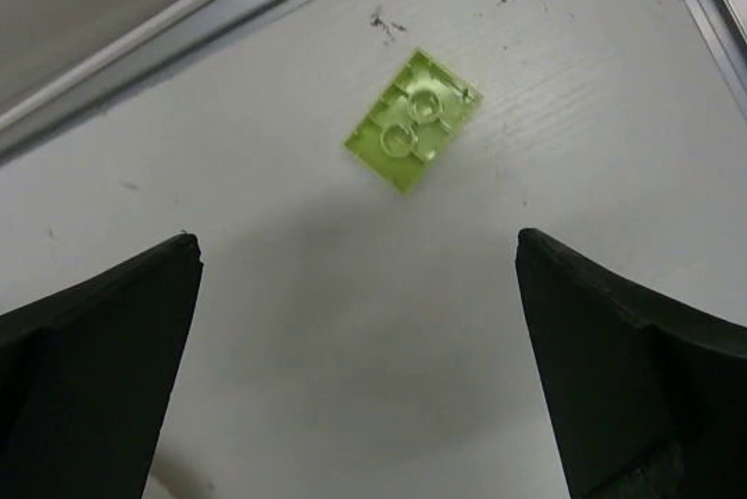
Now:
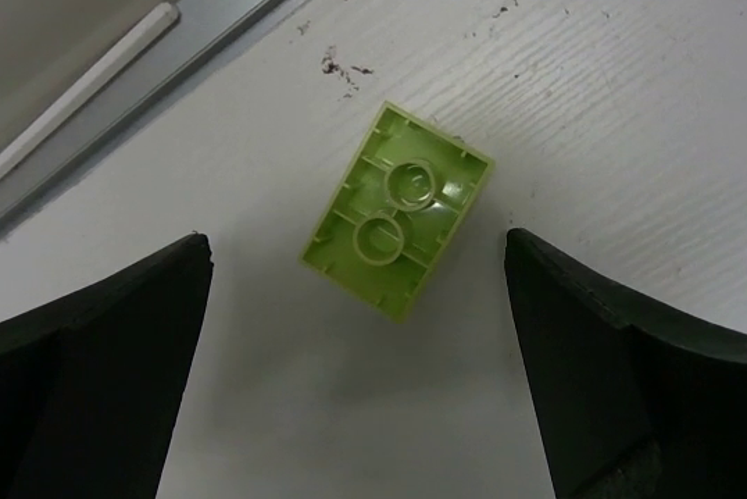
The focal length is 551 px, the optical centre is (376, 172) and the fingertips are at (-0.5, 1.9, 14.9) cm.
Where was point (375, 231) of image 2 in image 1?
[392, 137]
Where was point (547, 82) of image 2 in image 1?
[525, 55]
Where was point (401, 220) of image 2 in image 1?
[415, 128]
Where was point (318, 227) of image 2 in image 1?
[358, 125]
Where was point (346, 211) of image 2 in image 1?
[377, 119]
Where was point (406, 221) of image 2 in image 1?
[417, 130]
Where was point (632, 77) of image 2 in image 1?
[582, 60]
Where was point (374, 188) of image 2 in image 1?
[398, 106]
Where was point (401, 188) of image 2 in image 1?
[417, 108]
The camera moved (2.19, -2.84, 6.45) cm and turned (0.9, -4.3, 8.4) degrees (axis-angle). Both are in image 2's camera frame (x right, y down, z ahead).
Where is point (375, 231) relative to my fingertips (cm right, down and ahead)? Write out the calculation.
Same point in image 1: (392, 137)
Lens distortion: small
With the camera's turn undone = (392, 137) rotated by (-0.9, 4.3, -8.4) degrees = (429, 141)
Shift in y = 141 - 231 = -90 px
Pixels from centre = 141 - 172 = -31 px
Depth = (focal length · move down - pixels from centre · move ahead) / shift = (551 · (-2.84) - (-31) · 6.45) / (-90) = (-1564.84 - (-199.95)) / (-90) = -1364.89 / (-90) = 15.2 cm
Right of the camera = (x - centre x) · depth / focal length = (375 - 376) · 15.2 / 551 = 0.0 cm
Down from the camera = (y - centre y) · depth / focal length = (231 - 172) · 15.2 / 551 = 1.6 cm
Offset = (right, down, depth) - fingertips = (0.0, 1.6, 15.2) - (-0.5, 1.9, 14.9) = (0.5, -0.3, 0.3) cm
Between the fingers? yes
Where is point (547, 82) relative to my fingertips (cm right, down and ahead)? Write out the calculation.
Same point in image 1: (525, 55)
Lens distortion: small
With the camera's turn undone = (525, 55) rotated by (-0.9, 4.3, -8.4) degrees = (551, 38)
Shift in y = 38 - 82 = -44 px
Pixels from centre = 38 - 172 = -134 px
Depth = (focal length · move down - pixels from centre · move ahead) / shift = (551 · (-2.84) - (-134) · 6.45) / (-44) = (-1564.84 - (-864.3)) / (-44) = -700.54 / (-44) = 15.9 cm
Right of the camera = (x - centre x) · depth / focal length = (547 - 376) · 15.9 / 551 = 4.9 cm
Down from the camera = (y - centre y) · depth / focal length = (82 - 172) · 15.9 / 551 = -2.6 cm
Offset = (right, down, depth) - fingertips = (4.9, -2.6, 15.9) - (-0.5, 1.9, 14.9) = (5.4, -4.5, 1.0) cm
Between the fingers? no
